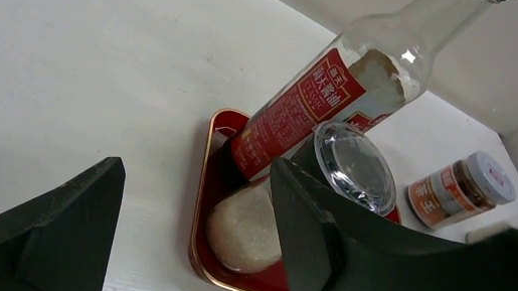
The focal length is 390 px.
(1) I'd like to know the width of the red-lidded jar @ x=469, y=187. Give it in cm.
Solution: 5.8 centimetres
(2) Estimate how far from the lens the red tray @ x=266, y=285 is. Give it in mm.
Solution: 307 millimetres
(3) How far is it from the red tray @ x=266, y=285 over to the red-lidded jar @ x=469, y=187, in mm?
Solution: 271 millimetres
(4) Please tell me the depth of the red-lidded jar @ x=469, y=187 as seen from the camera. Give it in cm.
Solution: 42.2 centimetres
